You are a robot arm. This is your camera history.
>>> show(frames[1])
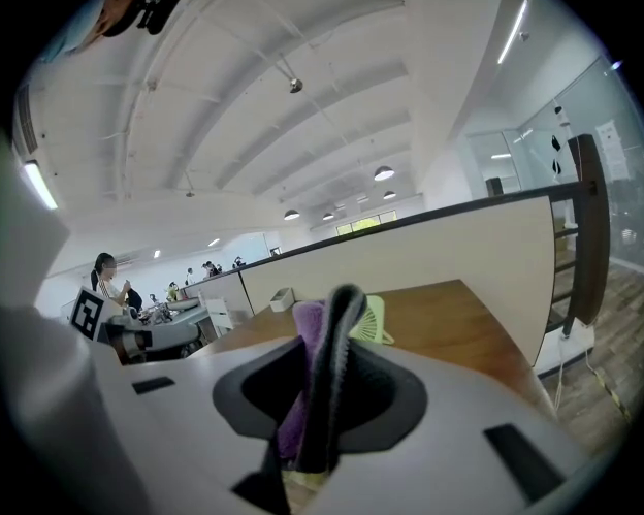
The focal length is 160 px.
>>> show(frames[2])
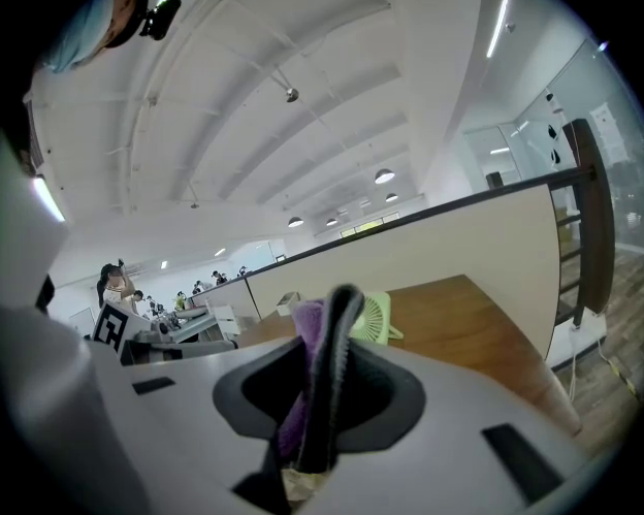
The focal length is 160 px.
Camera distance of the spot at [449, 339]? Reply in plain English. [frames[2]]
The spot at [449, 339] lies at roughly 0.252 metres from the camera.
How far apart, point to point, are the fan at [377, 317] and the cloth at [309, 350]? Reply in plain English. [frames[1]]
The real-world distance between the fan at [377, 317] and the cloth at [309, 350] is approximately 0.231 metres.
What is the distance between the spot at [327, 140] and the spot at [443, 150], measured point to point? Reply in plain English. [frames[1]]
The spot at [327, 140] and the spot at [443, 150] sit about 2.708 metres from each other.
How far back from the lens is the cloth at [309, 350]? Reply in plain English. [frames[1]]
The camera depth at the cloth at [309, 350] is 0.089 metres.
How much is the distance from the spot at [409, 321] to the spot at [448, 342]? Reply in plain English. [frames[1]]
Measured point to point, the spot at [409, 321] and the spot at [448, 342] are 0.134 metres apart.
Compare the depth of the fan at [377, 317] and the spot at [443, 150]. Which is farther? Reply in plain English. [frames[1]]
Ranking the fan at [377, 317] and the spot at [443, 150] by depth, the farther comes out as the spot at [443, 150].
